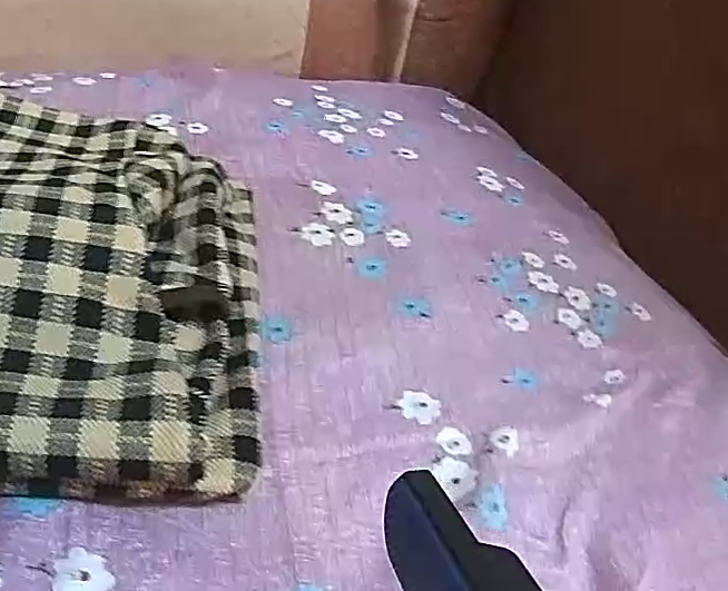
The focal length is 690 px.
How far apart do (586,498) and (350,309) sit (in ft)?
0.59

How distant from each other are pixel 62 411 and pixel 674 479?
32.2cm

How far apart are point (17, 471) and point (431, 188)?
43.7 cm

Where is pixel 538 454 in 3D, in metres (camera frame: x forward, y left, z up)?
(0.340, -0.093, -0.080)

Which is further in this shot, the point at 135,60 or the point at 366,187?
the point at 135,60

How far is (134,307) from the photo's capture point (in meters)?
0.29

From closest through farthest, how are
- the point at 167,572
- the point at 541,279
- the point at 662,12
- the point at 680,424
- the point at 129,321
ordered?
the point at 167,572
the point at 129,321
the point at 680,424
the point at 541,279
the point at 662,12

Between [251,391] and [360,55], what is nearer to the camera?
[251,391]

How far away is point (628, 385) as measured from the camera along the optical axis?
0.42 meters

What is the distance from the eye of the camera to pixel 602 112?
2.266ft

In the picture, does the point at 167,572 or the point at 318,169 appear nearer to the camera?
the point at 167,572

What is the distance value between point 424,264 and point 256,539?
26.5cm

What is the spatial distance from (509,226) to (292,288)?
22.9cm

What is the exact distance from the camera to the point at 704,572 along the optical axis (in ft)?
1.00

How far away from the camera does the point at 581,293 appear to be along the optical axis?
50.4 cm

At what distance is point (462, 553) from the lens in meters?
0.09

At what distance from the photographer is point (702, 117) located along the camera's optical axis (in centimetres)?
56.7

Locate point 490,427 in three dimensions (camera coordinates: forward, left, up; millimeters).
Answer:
(353, -68, -68)

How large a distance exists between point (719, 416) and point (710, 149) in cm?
26.0

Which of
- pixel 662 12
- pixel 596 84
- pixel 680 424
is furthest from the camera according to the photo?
pixel 596 84

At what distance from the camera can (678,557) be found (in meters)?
0.31

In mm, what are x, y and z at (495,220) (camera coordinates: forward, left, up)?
(569, -113, 61)

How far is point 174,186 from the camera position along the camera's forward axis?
14.49 inches
